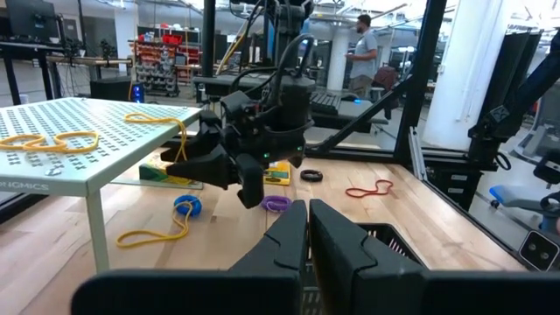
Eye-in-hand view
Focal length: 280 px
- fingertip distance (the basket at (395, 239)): 0.282 m.
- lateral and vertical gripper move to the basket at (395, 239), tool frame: Right: 0.129 m, down: 0.155 m.
